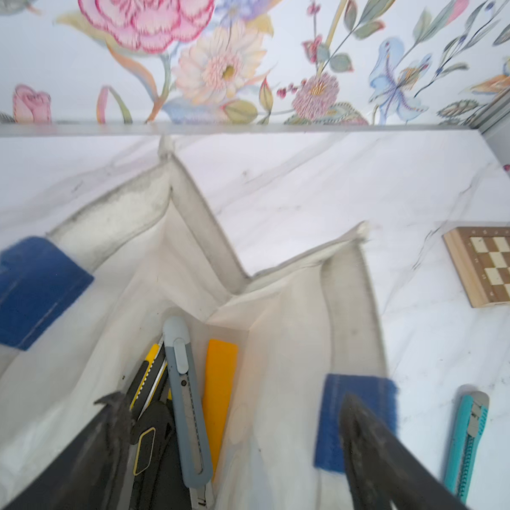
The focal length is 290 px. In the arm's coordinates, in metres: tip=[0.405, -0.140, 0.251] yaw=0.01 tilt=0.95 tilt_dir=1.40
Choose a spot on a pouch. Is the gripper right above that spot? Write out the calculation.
Pouch: pixel (353, 287)
Spot straight below the gripper: (185, 403)
Error right in the image ≈ 0.067 m
Error up in the image ≈ 0.050 m
Image right, in the arm's axes = (cos(yaw), sin(yaw)) = (cos(0.01), sin(0.01)) = (1.000, 0.010)
Image up, in the arm's axes = (-sin(yaw), cos(yaw)) = (-0.010, 1.000)
Move = error right * image right + error up * image up = 0.067 * (1.000, 0.010) + 0.050 * (-0.010, 1.000) = (0.067, 0.051) m
New position = tip + move = (0.405, -0.140) + (0.067, 0.051) = (0.472, -0.089) m
Distance to move = sqrt(0.067^2 + 0.051^2) = 0.084 m
Lined up (within 0.02 m)? 0.084 >= 0.02, so no
